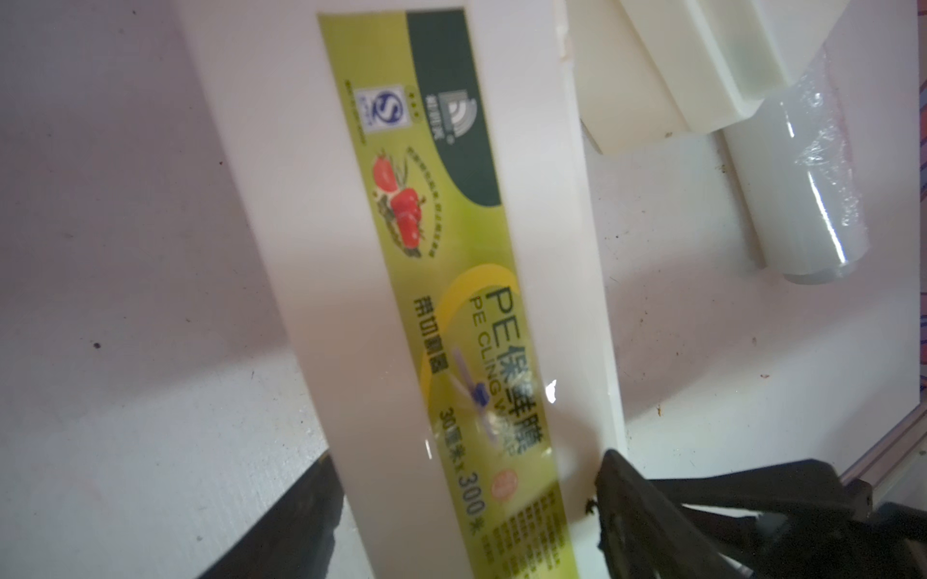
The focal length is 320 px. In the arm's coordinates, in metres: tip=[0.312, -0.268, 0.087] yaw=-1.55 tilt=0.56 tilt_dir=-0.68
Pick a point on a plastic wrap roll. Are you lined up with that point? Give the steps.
Plastic wrap roll: at (790, 149)
Spot straight below the gripper: (465, 467)
Error right in the picture: about 0.235 m
Error up in the picture: about 0.123 m
Picture right, in the arm's axes = (cos(yaw), sin(yaw)) = (cos(-1.55), sin(-1.55)) = (0.021, -1.000)
Picture up, in the arm's axes = (-sin(yaw), cos(yaw)) = (1.000, 0.021)
Move = error right * picture right + error up * picture up = 0.235 * (0.021, -1.000) + 0.123 * (1.000, 0.021) = (0.128, -0.232) m
Target = tip + move = (0.312, -0.268) + (0.128, -0.232) = (0.440, -0.500) m
Distance to move = sqrt(0.128^2 + (-0.232)^2) = 0.265 m
Lined up (within 0.02 m)? 0.265 >= 0.02, so no
